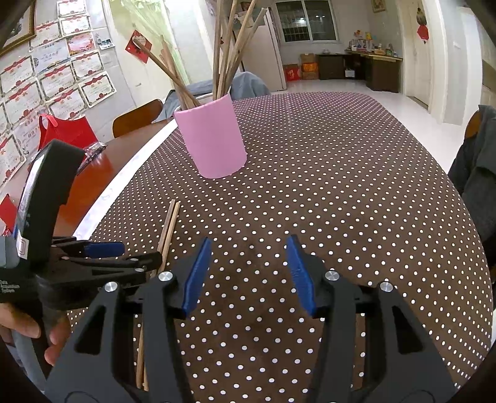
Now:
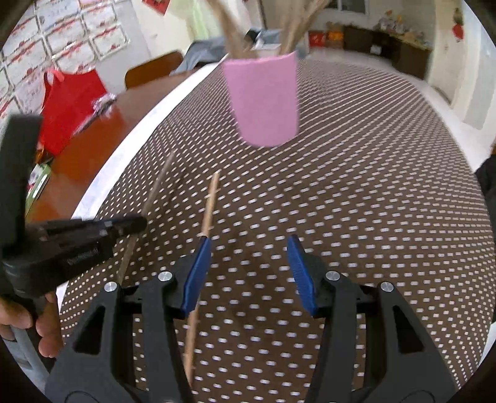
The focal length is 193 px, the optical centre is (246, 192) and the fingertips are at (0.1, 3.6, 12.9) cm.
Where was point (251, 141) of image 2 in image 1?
[205, 175]
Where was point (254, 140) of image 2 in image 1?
[207, 173]
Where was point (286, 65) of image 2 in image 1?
[222, 107]
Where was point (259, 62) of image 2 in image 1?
[198, 108]
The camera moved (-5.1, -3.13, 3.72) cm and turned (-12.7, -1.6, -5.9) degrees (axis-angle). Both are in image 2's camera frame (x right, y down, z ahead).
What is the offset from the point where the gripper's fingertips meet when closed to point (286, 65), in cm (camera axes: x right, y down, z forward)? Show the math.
In image 1: (222, 107)
Lens distortion: too large to triangulate
Depth by eye ~ 15.3 cm
Right of the camera ~ 3.8 cm
Down from the camera ~ -12.2 cm
Offset = (right, down, depth) - fingertips = (3.8, -12.2, 15.3) - (0.1, 3.6, 12.9) = (3.7, -15.8, 2.4) cm
Between the fingers? no
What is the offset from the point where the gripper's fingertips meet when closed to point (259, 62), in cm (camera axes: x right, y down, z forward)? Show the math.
In image 1: (198, 108)
Lens distortion: too large to triangulate
Depth by eye ~ 14.4 cm
Right of the camera ~ 1.1 cm
Down from the camera ~ -11.7 cm
Offset = (right, down, depth) - fingertips = (1.1, -11.7, 14.4) - (0.1, 3.6, 12.9) = (1.0, -15.3, 1.5) cm
Between the fingers? no
